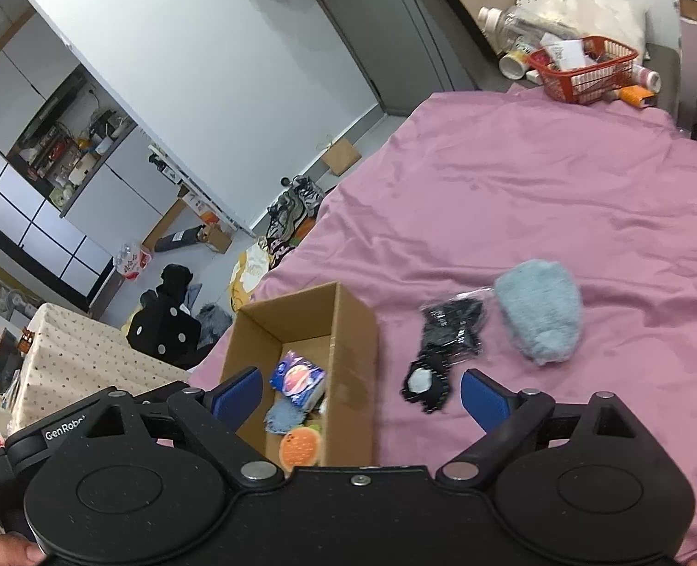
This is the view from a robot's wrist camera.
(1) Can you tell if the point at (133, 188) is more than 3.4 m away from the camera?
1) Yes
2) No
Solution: 2
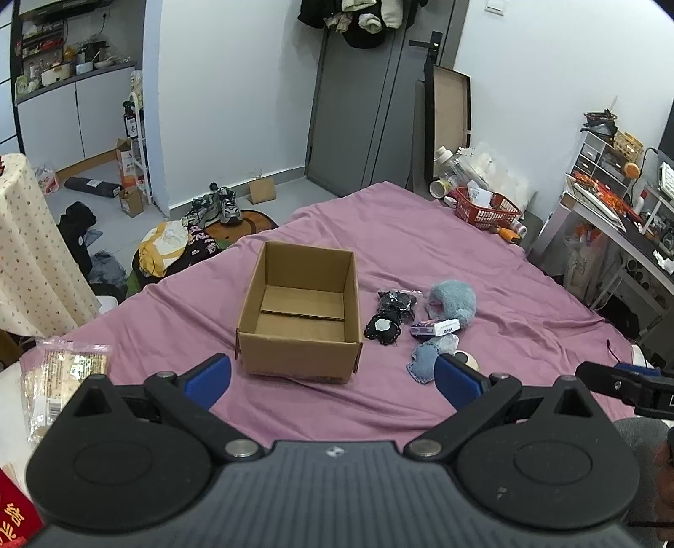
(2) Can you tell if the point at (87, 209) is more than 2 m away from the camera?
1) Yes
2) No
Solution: 2
